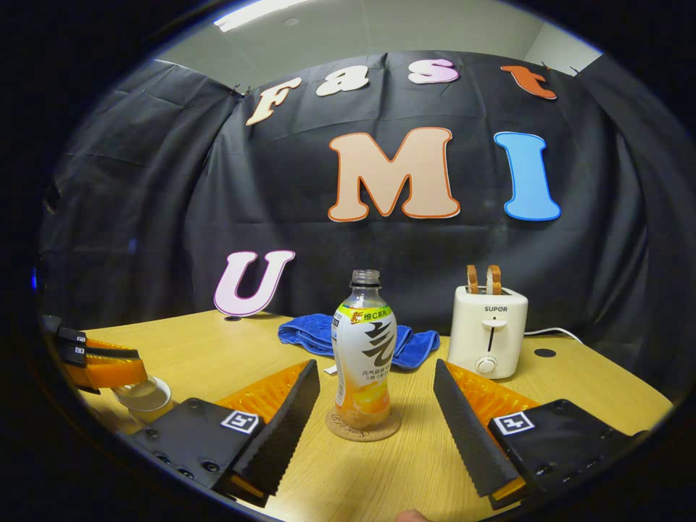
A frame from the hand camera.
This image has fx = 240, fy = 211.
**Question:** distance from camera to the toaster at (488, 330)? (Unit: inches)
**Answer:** 11.5 in

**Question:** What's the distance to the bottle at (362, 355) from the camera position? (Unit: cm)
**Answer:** 19.2 cm

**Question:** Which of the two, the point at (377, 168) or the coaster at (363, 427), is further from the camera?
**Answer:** the point at (377, 168)

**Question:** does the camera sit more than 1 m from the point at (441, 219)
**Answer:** no

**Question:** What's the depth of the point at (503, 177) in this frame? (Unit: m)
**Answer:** 0.484 m

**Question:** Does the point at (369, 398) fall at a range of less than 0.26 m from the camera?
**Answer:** yes

